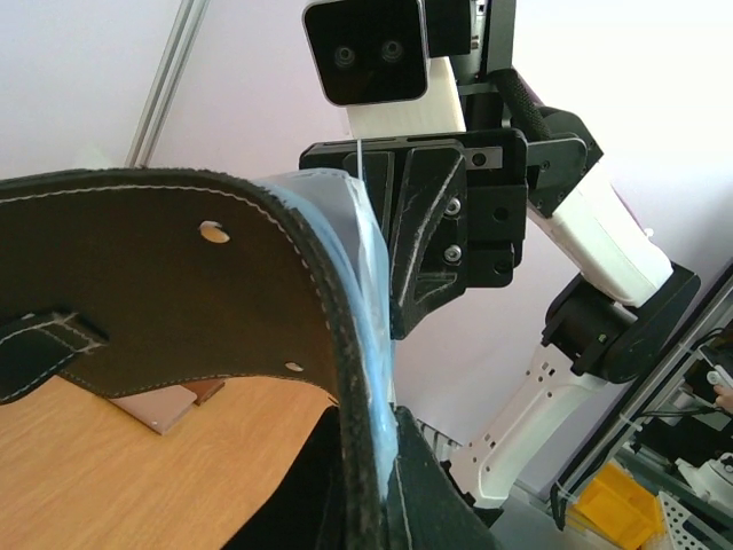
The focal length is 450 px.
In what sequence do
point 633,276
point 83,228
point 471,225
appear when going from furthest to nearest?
1. point 633,276
2. point 471,225
3. point 83,228

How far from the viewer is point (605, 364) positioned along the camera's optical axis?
42.4 centimetres

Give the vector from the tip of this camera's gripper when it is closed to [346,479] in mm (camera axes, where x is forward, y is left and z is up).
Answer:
(-32, 3, 4)

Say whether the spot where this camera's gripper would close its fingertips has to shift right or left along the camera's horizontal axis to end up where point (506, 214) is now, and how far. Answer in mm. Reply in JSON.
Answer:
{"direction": "right", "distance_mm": 63}

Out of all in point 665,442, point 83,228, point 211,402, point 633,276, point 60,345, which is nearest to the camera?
point 83,228

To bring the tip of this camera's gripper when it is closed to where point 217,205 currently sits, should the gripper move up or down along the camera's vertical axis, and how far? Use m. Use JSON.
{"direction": "up", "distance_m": 0.046}

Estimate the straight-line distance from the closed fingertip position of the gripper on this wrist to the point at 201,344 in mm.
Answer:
59

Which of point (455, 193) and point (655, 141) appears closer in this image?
point (455, 193)

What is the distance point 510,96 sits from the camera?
0.257 m

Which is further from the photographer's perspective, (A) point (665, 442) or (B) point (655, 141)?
(A) point (665, 442)

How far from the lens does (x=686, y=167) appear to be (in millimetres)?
683

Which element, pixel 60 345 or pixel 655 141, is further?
pixel 655 141

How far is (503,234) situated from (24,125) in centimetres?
72.8

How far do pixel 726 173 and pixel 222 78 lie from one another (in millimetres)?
843

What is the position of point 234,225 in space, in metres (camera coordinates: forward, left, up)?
(0.088, 0.025, 0.009)

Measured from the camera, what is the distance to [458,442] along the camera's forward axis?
868 millimetres

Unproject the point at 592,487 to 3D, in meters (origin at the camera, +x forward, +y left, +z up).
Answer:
(0.818, -0.423, -0.397)

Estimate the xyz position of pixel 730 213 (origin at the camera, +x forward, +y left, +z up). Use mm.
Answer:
(686, -567, 90)

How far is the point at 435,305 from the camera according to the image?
17.3 centimetres

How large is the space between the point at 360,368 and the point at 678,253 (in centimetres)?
82.1

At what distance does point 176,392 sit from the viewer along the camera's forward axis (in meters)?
0.607

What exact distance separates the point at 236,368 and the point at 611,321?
1.311 feet

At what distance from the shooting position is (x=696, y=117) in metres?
0.666

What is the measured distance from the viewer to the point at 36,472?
444 millimetres

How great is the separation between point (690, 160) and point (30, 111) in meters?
0.979

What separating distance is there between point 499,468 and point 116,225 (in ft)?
1.641

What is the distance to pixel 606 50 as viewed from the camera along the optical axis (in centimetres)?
66.9
